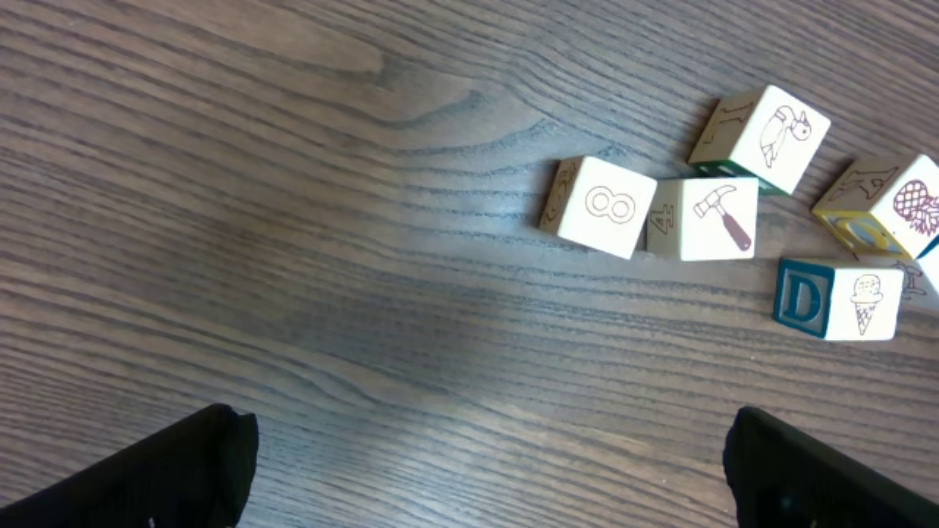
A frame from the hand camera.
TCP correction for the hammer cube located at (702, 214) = 85 mm to the right, then 12 mm up
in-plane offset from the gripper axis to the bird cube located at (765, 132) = 107 mm to the right, then 40 mm up
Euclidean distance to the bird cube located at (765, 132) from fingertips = 155 mm
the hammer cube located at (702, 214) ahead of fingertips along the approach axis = 93 mm
